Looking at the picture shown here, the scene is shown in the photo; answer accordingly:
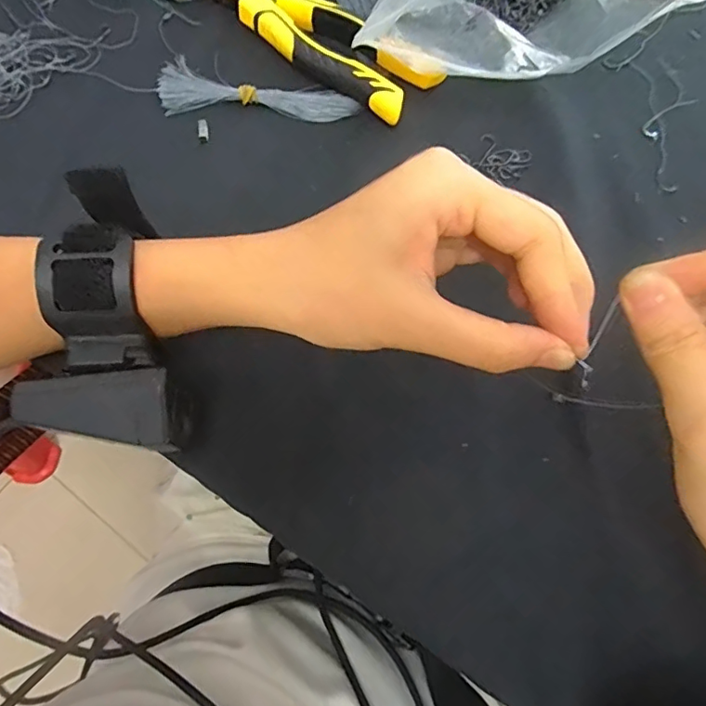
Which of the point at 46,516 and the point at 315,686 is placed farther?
the point at 46,516

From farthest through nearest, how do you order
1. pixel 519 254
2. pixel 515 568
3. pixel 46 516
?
pixel 46 516, pixel 515 568, pixel 519 254

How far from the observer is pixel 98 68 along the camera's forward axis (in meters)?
0.314

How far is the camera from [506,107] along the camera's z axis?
0.322 m

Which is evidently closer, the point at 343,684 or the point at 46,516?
the point at 343,684

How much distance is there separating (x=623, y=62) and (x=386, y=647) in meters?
0.429

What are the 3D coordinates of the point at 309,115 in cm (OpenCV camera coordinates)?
(-2.7, -14.7, 31.4)

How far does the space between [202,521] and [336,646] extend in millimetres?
151

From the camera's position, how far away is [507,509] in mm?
231

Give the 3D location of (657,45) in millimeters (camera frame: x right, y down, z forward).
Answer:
(206, -211, 363)

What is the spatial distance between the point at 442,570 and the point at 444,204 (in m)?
0.151

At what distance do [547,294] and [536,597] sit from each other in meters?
0.125

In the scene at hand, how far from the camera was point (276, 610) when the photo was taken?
361mm

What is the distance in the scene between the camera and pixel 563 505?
0.752 ft

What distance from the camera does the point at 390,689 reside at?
1.176 ft

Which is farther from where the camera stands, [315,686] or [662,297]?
[315,686]

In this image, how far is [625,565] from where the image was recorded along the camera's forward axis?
0.218 meters

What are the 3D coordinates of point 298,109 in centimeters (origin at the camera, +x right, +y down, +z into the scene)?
(-3.4, -15.1, 31.3)

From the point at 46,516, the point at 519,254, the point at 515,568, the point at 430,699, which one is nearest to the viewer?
the point at 519,254

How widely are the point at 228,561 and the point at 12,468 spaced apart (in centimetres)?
71.1

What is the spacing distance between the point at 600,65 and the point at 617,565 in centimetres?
30.7

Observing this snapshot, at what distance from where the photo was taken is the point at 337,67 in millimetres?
310

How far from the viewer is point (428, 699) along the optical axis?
14.47 inches
